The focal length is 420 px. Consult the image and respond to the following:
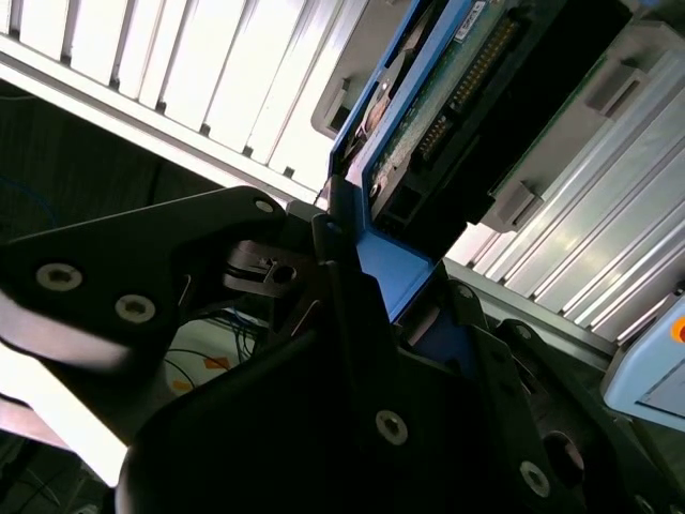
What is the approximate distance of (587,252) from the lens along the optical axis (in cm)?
40.5

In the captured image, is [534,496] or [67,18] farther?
[67,18]

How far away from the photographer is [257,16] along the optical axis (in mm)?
315

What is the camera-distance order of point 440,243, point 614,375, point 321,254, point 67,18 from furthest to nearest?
point 614,375, point 67,18, point 440,243, point 321,254

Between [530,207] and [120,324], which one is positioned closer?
[120,324]

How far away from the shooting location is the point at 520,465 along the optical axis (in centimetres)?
6.9

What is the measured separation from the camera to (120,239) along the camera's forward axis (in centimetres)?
7.9

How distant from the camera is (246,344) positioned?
1.403 m

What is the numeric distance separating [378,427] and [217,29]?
340mm

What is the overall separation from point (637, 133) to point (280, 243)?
364 millimetres

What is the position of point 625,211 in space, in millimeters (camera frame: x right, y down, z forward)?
(259, -39, 381)

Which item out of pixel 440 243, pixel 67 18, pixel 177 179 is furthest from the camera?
pixel 177 179

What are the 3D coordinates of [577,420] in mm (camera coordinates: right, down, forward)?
(53, 37, 94)

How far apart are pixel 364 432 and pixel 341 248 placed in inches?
2.10

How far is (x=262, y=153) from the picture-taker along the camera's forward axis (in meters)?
0.372

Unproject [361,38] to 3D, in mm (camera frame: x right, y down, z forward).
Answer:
(15, -162, 315)

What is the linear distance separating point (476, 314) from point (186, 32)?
32.1 cm

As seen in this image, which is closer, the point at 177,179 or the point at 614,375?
the point at 614,375

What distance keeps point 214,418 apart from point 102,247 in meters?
0.038

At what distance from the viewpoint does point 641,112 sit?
337 mm

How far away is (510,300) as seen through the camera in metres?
0.440

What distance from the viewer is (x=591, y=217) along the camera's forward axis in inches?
15.23

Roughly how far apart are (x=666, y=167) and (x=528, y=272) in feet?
0.474
